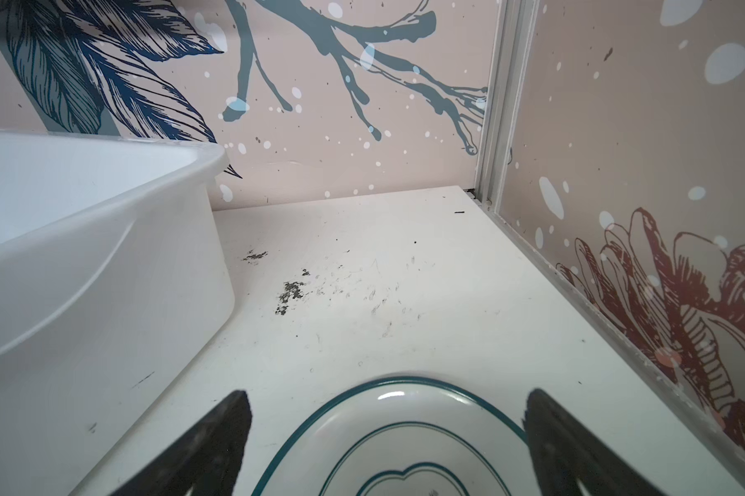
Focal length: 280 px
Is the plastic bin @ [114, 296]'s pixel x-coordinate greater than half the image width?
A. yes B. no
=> B
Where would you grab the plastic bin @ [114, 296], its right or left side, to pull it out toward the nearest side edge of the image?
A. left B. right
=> A
